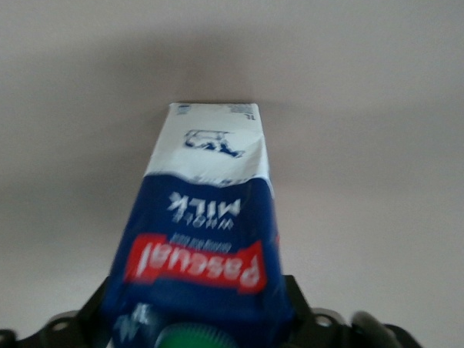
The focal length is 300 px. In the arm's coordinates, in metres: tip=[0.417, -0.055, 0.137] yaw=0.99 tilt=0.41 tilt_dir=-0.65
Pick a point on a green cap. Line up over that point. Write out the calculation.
Green cap: pixel (191, 344)
Where the gripper would land: (210, 163)
Offset right in the image ≈ 0.003 m
Offset up in the image ≈ 0.035 m (as if seen from straight overhead; perspective puts the point's pixel below the landing spot)
Image right, in the arm's axes = (cos(yaw), sin(yaw)) = (cos(0.99), sin(0.99)) = (0.549, 0.836)
Image up, in the arm's axes = (-sin(yaw), cos(yaw)) = (-0.836, 0.549)
Move = offset right × image right + offset up × image up = 0.003 × (0.549, 0.836) + 0.035 × (-0.836, 0.549) = (-0.028, 0.022) m
New position = tip + move = (0.417, -0.055) + (-0.028, 0.022) = (0.389, -0.033) m
Distance to move = √((-0.028)² + 0.022²) = 0.036 m
Already lined up (within 0.02 m)? 0.036 ≥ 0.02, so no
